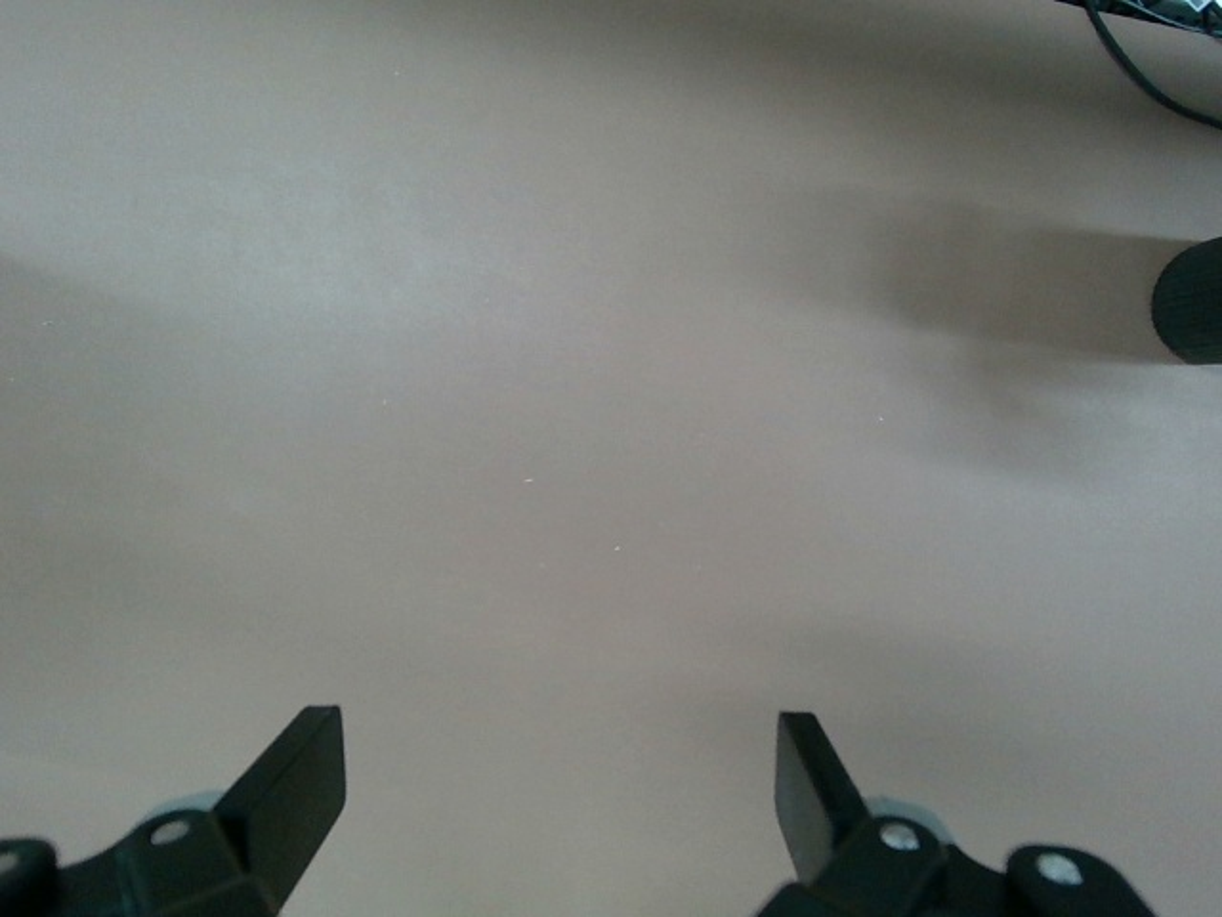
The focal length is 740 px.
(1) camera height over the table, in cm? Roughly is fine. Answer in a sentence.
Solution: It's 59 cm up.
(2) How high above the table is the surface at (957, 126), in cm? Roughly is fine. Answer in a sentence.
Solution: It's 0 cm up.
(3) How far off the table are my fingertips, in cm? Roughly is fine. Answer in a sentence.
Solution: The drop is 43 cm.
